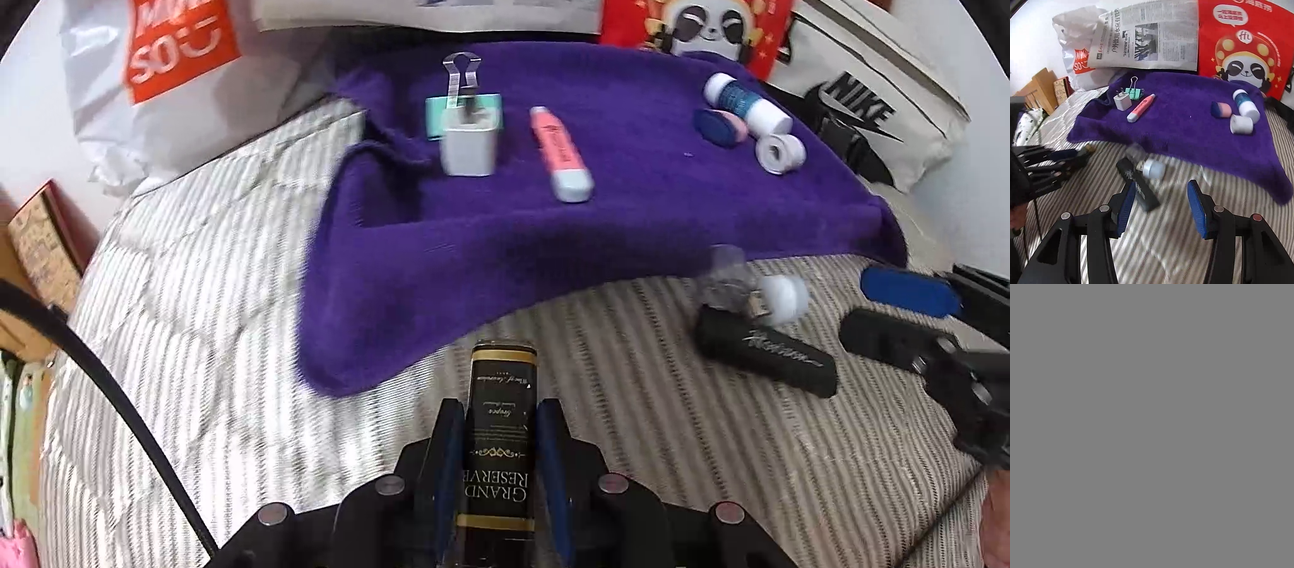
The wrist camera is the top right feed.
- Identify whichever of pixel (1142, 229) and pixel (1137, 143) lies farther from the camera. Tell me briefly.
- Pixel (1137, 143) is farther.
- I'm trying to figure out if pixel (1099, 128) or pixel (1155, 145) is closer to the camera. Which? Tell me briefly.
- Pixel (1155, 145) is nearer the lens.
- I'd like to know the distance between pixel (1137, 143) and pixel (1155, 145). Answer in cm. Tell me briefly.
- They're about 2.4 centimeters apart.
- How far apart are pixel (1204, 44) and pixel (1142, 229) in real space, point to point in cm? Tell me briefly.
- About 35.2 centimeters, straight-line.
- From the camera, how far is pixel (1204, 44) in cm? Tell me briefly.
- 22.3 centimeters, roughly.
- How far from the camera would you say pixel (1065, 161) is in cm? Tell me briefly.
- I'd estimate 16.1 centimeters.
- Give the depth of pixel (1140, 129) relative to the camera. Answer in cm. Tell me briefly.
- That's 17.4 centimeters.
